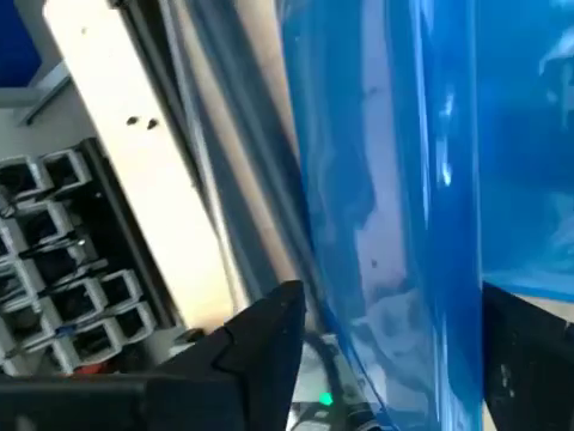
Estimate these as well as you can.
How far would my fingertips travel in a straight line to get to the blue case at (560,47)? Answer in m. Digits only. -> 0.112
